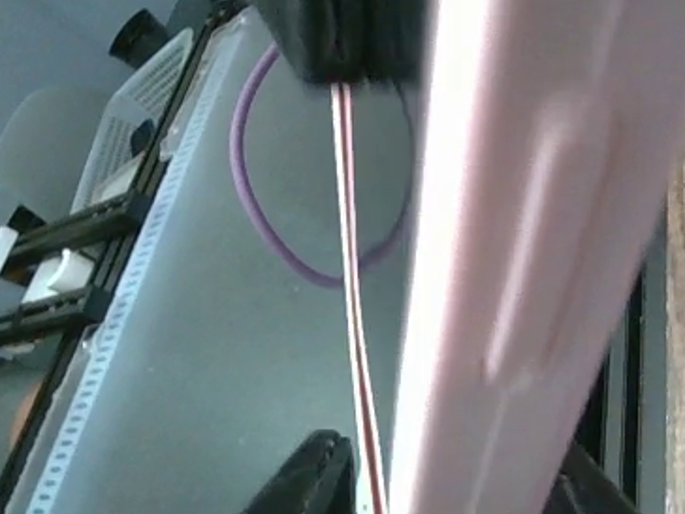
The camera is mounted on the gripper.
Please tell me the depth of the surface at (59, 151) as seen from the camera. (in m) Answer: 1.387m
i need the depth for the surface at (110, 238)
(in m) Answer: 0.817m
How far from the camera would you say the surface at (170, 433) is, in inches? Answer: 22.2in
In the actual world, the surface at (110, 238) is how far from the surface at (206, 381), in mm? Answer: 316mm
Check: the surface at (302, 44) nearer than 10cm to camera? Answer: yes
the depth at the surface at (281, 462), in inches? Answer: 18.2in
